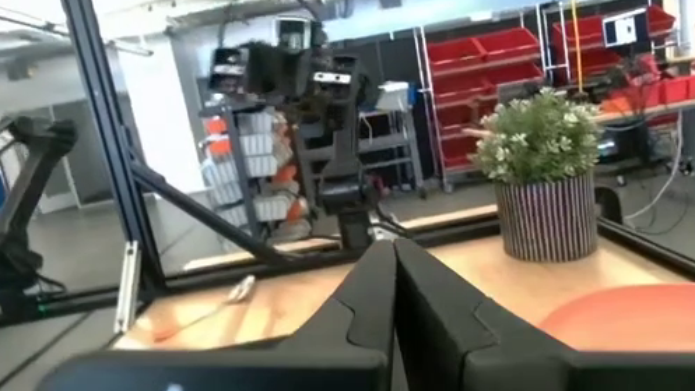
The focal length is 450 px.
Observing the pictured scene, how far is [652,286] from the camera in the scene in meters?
0.442

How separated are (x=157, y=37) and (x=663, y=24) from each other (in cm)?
477.1

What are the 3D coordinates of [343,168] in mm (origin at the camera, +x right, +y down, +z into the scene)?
(-7, -46, 743)

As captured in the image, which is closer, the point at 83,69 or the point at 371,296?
the point at 371,296

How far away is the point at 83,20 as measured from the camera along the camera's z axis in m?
0.696

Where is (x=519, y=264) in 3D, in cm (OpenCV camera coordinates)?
(24.1, 9.7, 63.1)

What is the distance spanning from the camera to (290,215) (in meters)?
3.407

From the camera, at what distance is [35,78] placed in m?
4.524

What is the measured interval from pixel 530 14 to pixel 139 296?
16.136ft

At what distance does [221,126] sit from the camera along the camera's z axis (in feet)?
10.276

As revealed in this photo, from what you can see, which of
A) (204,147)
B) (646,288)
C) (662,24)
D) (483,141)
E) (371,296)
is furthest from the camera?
(662,24)

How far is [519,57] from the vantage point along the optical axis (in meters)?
4.534

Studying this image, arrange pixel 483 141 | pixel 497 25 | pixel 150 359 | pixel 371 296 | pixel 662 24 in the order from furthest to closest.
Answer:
1. pixel 497 25
2. pixel 662 24
3. pixel 483 141
4. pixel 371 296
5. pixel 150 359

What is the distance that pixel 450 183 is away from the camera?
4.814 metres

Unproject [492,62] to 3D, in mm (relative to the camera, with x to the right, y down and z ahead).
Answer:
(1499, -1380, 4563)

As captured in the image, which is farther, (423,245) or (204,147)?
(204,147)

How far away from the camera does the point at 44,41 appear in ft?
14.650

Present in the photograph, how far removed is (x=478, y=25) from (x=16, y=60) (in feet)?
15.930

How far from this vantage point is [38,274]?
76.6 cm

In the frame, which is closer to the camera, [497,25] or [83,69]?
[83,69]

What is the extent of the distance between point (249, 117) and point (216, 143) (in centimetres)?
28.8

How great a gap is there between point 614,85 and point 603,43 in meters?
1.457

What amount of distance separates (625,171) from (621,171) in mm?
35
